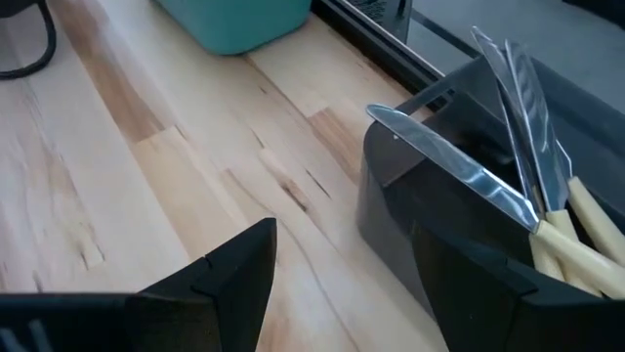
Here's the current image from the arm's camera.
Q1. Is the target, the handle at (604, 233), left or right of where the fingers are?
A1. right

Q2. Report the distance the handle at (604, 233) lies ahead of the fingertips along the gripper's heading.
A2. approx. 6.0 cm

